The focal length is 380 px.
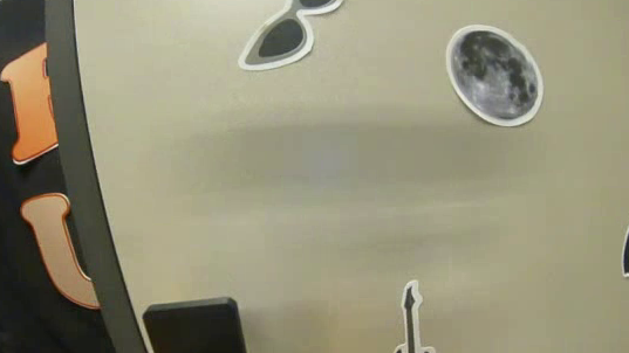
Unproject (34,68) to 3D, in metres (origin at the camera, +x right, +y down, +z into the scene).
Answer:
(-0.607, -0.329, 0.681)

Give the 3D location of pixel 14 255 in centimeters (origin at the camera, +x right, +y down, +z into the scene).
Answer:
(-68.7, 17.9, 67.1)

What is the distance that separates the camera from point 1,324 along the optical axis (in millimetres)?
633

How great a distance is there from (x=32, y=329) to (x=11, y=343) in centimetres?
7.6

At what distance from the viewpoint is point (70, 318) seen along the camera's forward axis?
68.5 cm

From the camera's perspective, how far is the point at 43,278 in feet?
2.226

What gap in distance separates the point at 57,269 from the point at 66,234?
0.332 feet

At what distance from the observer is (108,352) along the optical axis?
0.691 m

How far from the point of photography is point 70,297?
68.1 cm

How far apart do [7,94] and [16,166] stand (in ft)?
0.705

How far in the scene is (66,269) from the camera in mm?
680

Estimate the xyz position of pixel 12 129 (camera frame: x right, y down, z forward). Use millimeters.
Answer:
(-666, -167, 675)

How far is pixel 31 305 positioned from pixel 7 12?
0.906 metres

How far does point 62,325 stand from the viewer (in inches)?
26.89

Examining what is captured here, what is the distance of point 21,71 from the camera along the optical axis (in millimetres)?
680

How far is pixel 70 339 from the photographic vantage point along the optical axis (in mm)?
684
